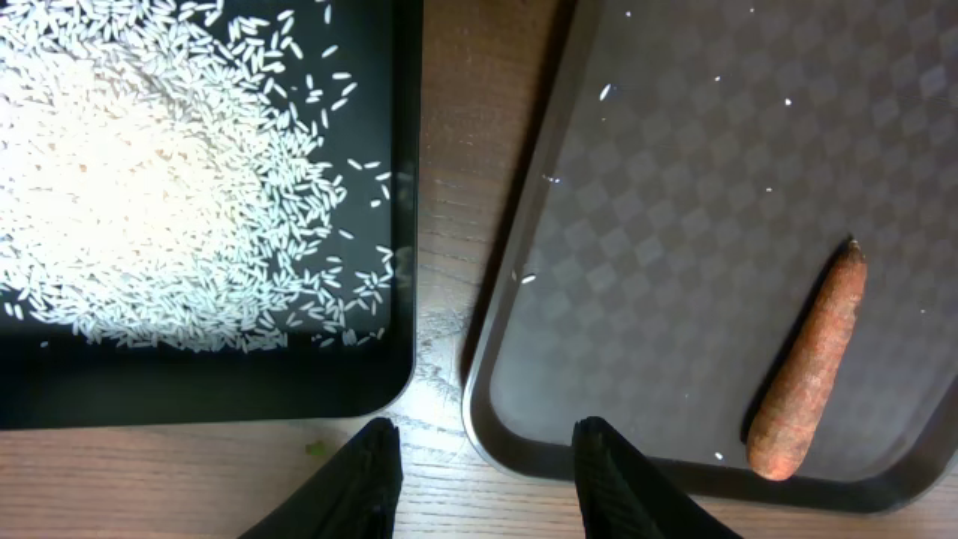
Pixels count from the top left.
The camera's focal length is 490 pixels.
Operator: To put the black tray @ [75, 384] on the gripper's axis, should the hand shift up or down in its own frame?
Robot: It's down in the gripper's frame.
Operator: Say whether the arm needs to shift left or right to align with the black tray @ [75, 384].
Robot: Confirmed: left.
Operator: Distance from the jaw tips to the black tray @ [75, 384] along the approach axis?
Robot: Approx. 3.2 inches.
